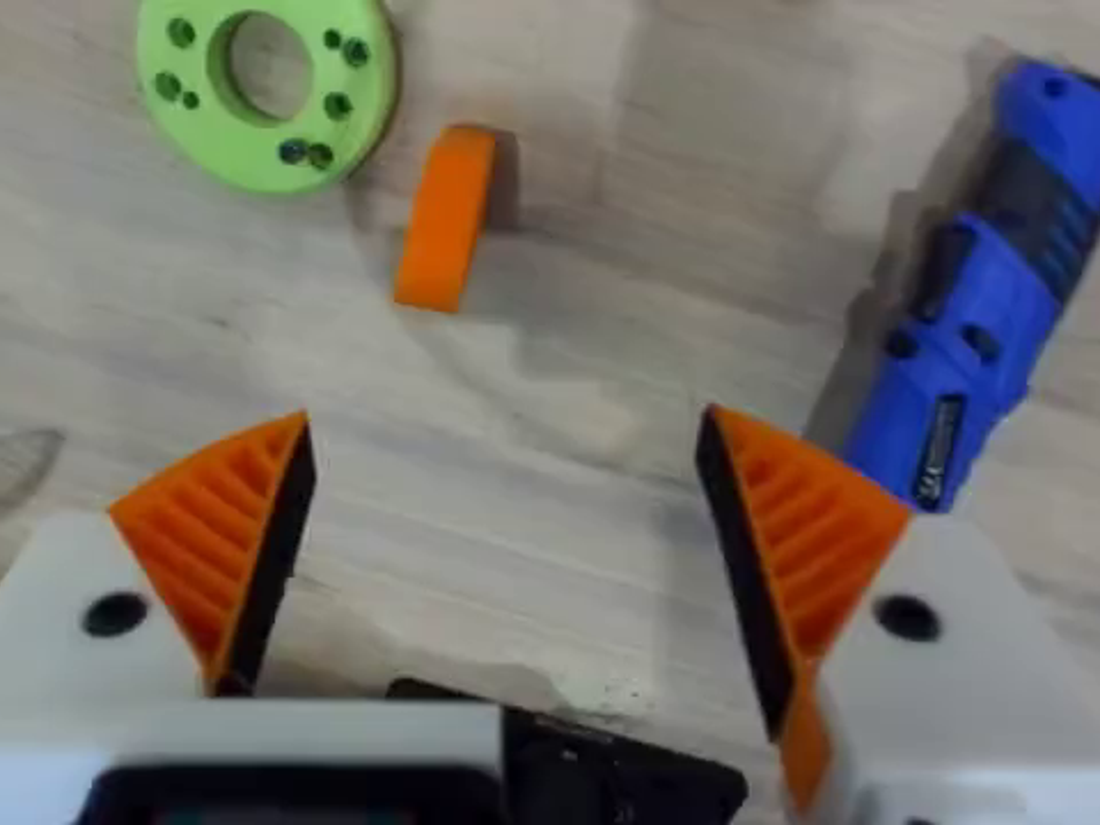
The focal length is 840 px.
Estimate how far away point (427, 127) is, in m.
0.32
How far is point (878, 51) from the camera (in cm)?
29.4
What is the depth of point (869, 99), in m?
0.30
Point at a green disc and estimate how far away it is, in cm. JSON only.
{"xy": [276, 156], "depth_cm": 30.3}
